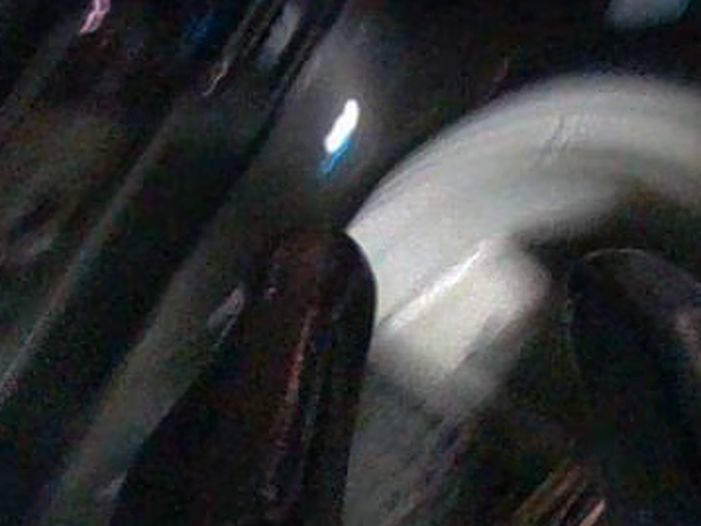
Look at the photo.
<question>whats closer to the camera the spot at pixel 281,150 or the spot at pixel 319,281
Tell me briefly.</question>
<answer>The spot at pixel 319,281, by the look of it.</answer>
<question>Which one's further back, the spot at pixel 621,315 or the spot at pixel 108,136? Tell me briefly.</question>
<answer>It's the spot at pixel 108,136.</answer>
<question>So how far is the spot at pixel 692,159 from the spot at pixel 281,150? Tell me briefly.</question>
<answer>Around 0.214 meters.</answer>
